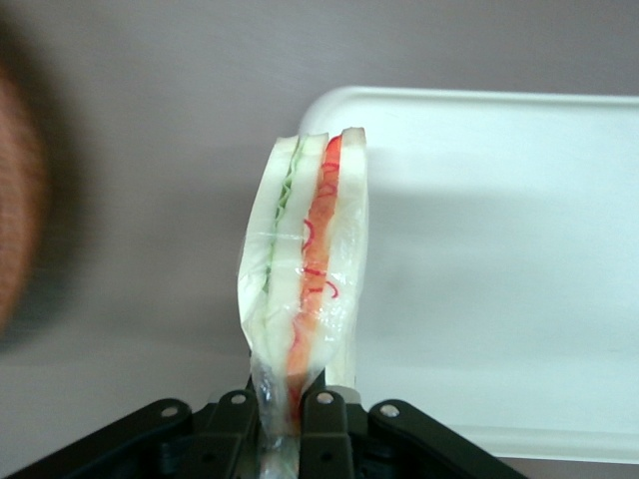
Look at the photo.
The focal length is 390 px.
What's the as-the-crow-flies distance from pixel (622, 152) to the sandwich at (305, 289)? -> 9.0 inches
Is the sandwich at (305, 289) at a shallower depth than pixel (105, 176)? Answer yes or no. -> Yes
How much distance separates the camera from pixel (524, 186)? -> 9.8 inches
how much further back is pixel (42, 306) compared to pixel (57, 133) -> 1.5 inches
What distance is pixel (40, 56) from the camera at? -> 9.4 inches
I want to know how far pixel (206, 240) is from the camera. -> 10.6 inches
